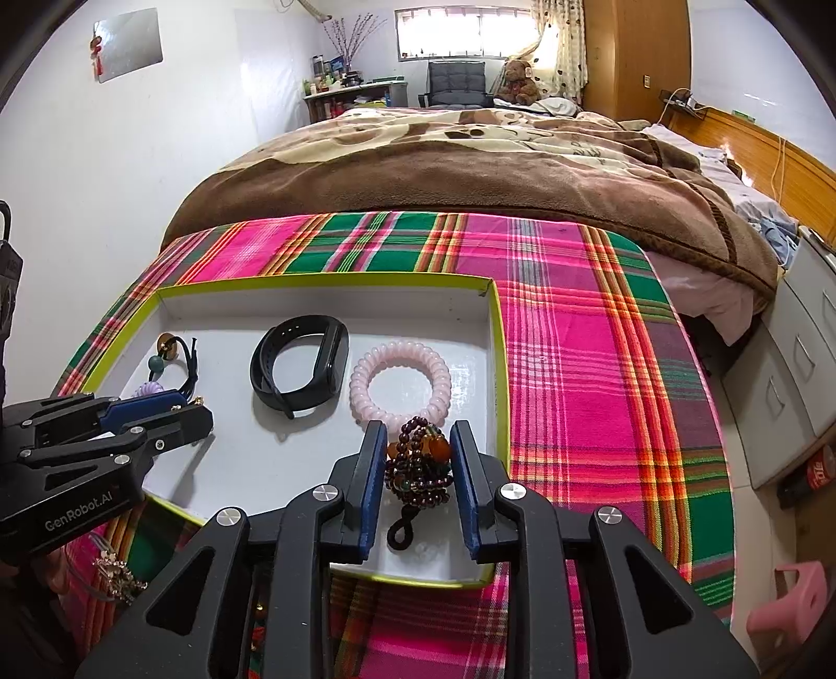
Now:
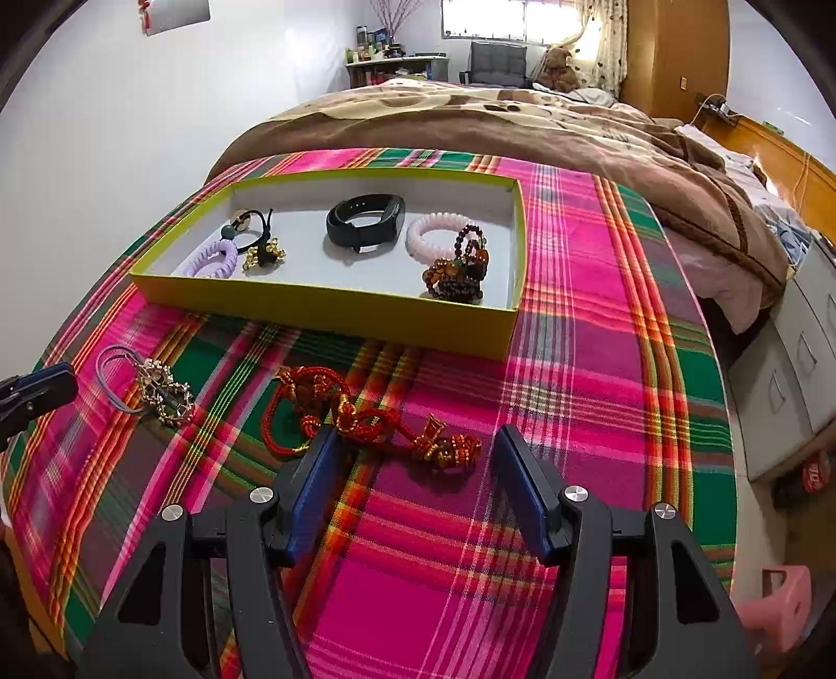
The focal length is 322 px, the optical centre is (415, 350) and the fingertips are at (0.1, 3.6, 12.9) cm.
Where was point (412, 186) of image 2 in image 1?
[357, 295]
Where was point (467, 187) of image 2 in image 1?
[425, 292]
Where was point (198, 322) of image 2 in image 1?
[140, 499]
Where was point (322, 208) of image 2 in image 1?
[255, 327]
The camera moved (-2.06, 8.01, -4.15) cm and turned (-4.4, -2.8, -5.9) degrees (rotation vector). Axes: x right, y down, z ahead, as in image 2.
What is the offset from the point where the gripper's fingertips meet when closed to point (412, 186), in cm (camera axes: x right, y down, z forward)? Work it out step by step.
In image 1: (357, 295)
Lens distortion: too large to triangulate
Depth ≈ 23.1 cm
Right of the camera ≈ -0.2 cm
Down from the camera ≈ -13.0 cm
Offset = (right, down, depth) - fingertips = (-0.2, -13.0, 23.1) - (0.1, 3.6, 12.9) = (-0.3, -16.6, 10.2) cm
Between the fingers? no
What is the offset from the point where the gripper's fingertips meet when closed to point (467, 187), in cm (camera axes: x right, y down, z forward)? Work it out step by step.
In image 1: (425, 292)
Lens distortion: too large to triangulate
Depth ≈ 22.1 cm
Right of the camera ≈ 4.0 cm
Down from the camera ≈ -12.5 cm
Offset = (right, down, depth) - fingertips = (4.0, -12.5, 22.1) - (0.1, 3.6, 12.9) = (3.9, -16.1, 9.2) cm
Between the fingers? no
